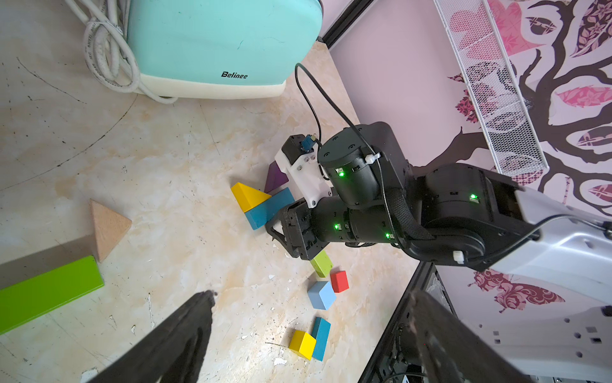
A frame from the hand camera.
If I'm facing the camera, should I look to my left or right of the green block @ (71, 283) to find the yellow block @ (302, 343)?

left

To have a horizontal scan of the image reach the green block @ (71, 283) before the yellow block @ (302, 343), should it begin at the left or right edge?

left

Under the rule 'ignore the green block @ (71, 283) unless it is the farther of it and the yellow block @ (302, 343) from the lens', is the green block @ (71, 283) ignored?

yes

